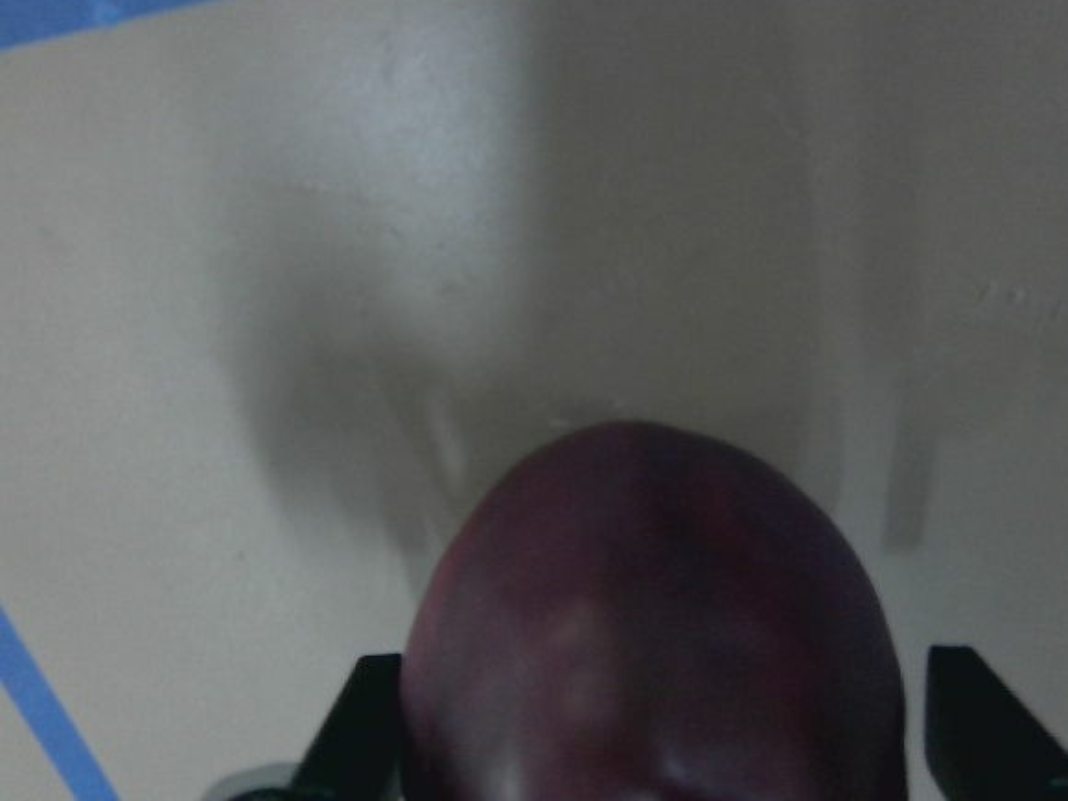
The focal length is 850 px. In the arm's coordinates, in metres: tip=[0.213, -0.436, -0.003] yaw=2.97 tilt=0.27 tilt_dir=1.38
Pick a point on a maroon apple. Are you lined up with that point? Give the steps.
Maroon apple: pixel (649, 625)
Spot straight below the gripper: (658, 648)
Error right in the image ~ -0.003 m
Error up in the image ~ 0.037 m
Image right, in the arm's axes = (cos(yaw), sin(yaw)) = (cos(2.97), sin(2.97)) = (-0.985, 0.171)
Image up, in the arm's axes = (-sin(yaw), cos(yaw)) = (-0.171, -0.985)
Move = error right * image right + error up * image up = -0.003 * (-0.985, 0.171) + 0.037 * (-0.171, -0.985) = (-0.003, -0.037) m
Target = tip + move = (0.213, -0.436) + (-0.003, -0.037) = (0.210, -0.473) m
Distance to move = sqrt((-0.003)**2 + (-0.037)**2) = 0.037 m
Lined up (within 0.02 m)? 0.037 >= 0.02, so no
